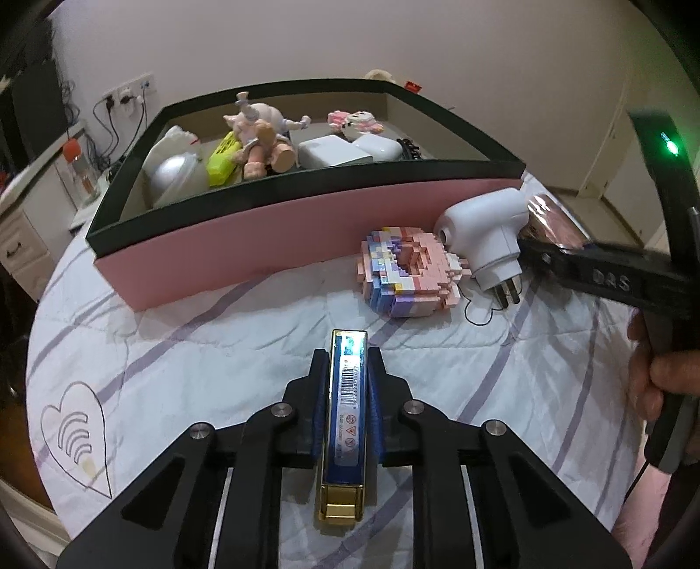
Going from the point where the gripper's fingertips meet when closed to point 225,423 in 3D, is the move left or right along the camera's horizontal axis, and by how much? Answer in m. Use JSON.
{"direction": "left", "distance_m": 0.051}

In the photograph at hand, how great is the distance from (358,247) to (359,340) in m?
0.065

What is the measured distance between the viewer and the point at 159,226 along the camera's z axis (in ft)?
0.323

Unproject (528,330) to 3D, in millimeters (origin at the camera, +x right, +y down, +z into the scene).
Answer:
(115, 26, 138)

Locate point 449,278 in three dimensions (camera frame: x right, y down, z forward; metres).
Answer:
(0.056, -0.005, 0.135)

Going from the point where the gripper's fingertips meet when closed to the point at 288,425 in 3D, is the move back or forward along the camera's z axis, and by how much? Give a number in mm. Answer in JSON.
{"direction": "back", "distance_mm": 61}

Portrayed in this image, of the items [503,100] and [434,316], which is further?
[503,100]

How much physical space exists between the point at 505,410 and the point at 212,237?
167 millimetres

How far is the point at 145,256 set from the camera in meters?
0.104

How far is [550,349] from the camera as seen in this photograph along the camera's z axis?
0.129m

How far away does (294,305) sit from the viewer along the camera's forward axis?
0.451 feet

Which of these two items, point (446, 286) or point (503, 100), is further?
point (503, 100)

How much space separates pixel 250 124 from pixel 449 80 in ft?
4.349

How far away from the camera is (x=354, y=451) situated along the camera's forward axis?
81 mm

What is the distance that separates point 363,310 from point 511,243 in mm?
97

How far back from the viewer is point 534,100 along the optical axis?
107.0 cm

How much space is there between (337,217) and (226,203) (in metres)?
0.056

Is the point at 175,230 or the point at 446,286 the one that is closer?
the point at 175,230

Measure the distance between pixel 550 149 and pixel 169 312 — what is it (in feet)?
7.957

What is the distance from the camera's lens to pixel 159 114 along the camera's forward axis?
0.612ft

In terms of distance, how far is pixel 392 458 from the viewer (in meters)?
0.061

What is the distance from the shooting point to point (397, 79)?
3.026 feet

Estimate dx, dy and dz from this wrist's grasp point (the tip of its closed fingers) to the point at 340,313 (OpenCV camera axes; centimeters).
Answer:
(-0.2, -2.2, 0.7)

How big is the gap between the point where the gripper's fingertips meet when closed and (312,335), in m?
0.019

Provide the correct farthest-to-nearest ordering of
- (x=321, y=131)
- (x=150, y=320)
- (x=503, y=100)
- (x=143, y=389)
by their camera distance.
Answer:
(x=503, y=100) > (x=321, y=131) > (x=150, y=320) > (x=143, y=389)

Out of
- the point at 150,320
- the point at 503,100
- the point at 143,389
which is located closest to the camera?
the point at 143,389

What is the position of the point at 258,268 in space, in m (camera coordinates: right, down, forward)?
(-0.046, -0.010, 0.141)
